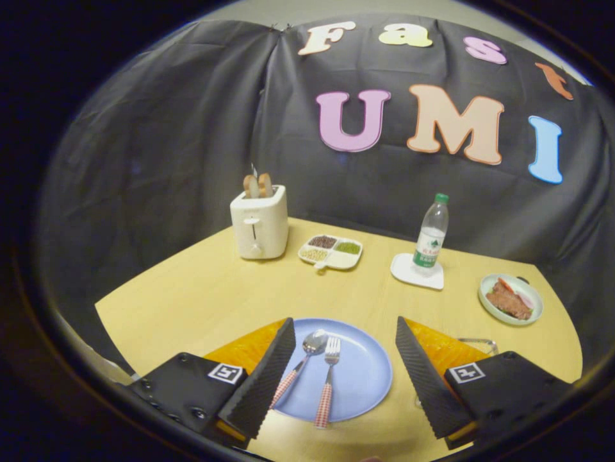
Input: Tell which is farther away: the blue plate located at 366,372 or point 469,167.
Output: point 469,167
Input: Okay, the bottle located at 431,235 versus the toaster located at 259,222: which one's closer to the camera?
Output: bottle
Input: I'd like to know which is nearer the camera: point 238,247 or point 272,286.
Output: point 272,286
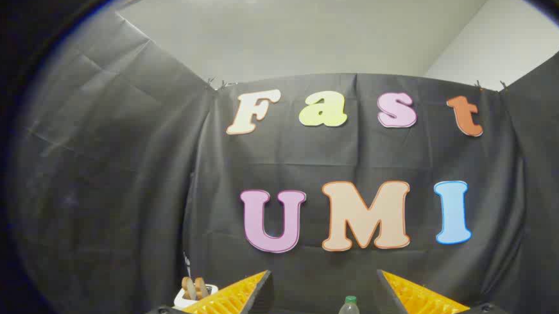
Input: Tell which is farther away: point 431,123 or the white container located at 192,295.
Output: point 431,123
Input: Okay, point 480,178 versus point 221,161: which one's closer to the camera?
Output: point 480,178
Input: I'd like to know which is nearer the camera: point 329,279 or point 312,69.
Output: point 329,279
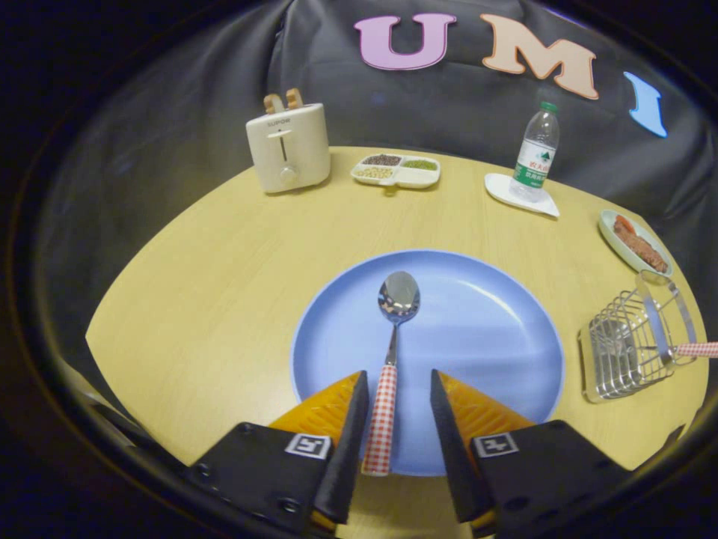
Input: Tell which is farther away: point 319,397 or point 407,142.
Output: point 407,142
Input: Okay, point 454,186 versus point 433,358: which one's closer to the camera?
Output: point 433,358
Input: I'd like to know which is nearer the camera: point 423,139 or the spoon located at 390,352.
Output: spoon located at 390,352
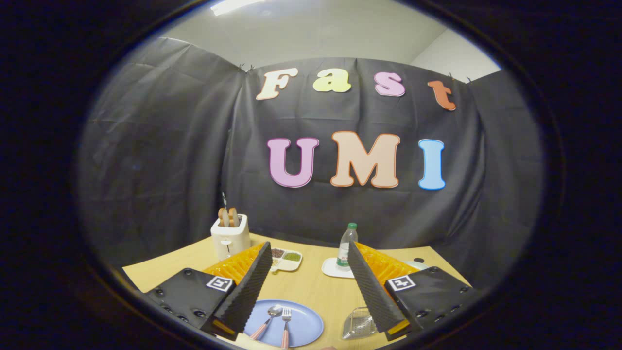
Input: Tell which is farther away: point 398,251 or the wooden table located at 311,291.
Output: point 398,251
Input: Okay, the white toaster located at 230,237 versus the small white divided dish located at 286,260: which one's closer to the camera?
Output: white toaster
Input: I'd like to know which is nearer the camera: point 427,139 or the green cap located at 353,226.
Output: green cap located at 353,226
